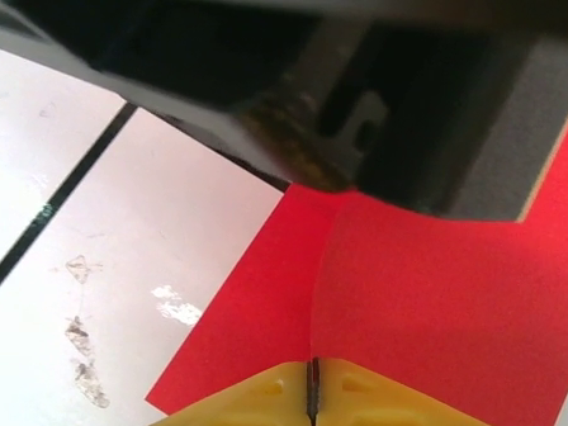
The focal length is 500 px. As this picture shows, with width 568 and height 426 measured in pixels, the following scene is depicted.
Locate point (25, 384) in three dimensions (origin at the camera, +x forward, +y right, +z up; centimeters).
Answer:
(12.8, -6.5, -4.3)

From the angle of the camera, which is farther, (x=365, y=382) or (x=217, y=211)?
(x=217, y=211)

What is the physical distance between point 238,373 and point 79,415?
41 mm

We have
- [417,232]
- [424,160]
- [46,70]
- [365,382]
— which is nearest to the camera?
[424,160]

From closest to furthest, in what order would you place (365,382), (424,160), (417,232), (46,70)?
(424,160) < (365,382) < (417,232) < (46,70)

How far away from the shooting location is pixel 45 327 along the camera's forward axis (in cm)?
13.2

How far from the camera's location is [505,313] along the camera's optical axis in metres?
0.13

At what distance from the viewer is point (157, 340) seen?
13.4 centimetres

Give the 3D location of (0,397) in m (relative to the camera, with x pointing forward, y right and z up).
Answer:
(0.127, -0.071, -0.046)

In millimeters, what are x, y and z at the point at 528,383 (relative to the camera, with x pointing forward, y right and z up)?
(133, 66, -46)

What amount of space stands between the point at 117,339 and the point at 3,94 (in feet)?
0.26

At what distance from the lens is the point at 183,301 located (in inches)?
5.41

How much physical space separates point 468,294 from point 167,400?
0.272ft

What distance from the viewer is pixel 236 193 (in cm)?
14.6

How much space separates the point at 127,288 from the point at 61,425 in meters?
0.04

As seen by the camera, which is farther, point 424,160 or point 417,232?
point 417,232

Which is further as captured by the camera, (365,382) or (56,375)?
(56,375)

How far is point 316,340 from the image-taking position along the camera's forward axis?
128 mm

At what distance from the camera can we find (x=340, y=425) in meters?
0.07

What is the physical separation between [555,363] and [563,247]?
0.107 feet

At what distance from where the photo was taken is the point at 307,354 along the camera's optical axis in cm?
13.8

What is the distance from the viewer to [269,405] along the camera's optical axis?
7.4 cm

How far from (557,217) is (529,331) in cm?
3.5
